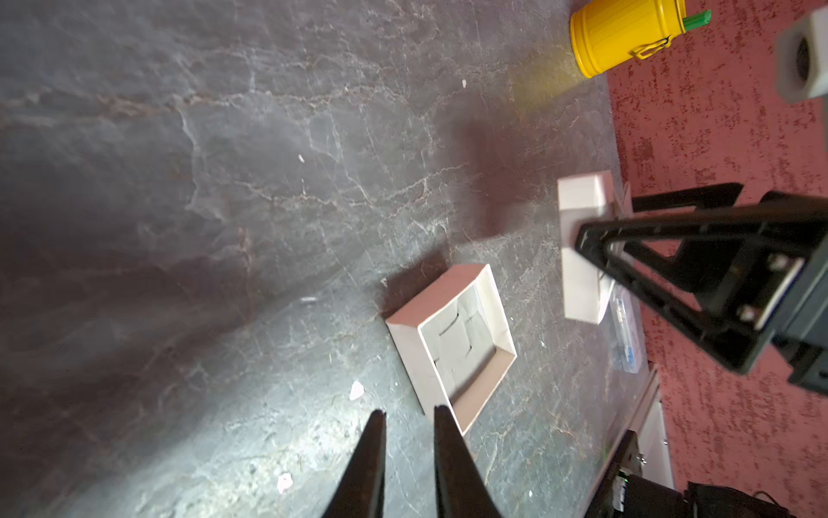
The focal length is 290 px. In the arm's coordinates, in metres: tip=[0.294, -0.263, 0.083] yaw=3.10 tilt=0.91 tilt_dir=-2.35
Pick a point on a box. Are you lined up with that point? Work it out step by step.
Box: at (450, 328)
Going straight down, the gripper lands at: (319, 380)
Error right in the picture: about 0.080 m
Error up in the picture: about 0.021 m
Picture right, in the arm's axes = (cos(yaw), sin(yaw)) = (cos(3.10), sin(3.10)) = (-0.999, 0.042)
Picture up, in the arm's axes = (-sin(yaw), cos(yaw)) = (-0.042, -0.999)
Move = error right * picture right + error up * picture up = 0.080 * (-0.999, 0.042) + 0.021 * (-0.042, -0.999) = (-0.081, -0.018) m
Target = tip + move = (0.294, -0.263) + (-0.081, -0.018) = (0.213, -0.281) m
Length of the move = sqrt((-0.081)^2 + (-0.018)^2) = 0.083 m
Lined up (within 0.02 m)? 0.083 >= 0.02, so no
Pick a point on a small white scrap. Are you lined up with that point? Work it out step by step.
Small white scrap: at (358, 389)
Going straight down, the gripper lands at: (319, 380)
Error right in the picture: about 0.023 m
Error up in the picture: about -0.008 m
Picture right, in the arm's axes = (cos(yaw), sin(yaw)) = (cos(3.10), sin(3.10)) = (-0.999, 0.042)
Picture up, in the arm's axes = (-sin(yaw), cos(yaw)) = (-0.042, -0.999)
Move = error right * picture right + error up * picture up = 0.023 * (-0.999, 0.042) + (-0.008) * (-0.042, -0.999) = (-0.023, 0.009) m
Target = tip + move = (0.294, -0.263) + (-0.023, 0.009) = (0.271, -0.254) m
Length of the move = sqrt((-0.023)^2 + 0.009^2) = 0.025 m
Lined up (within 0.02 m)? 0.025 >= 0.02, so no
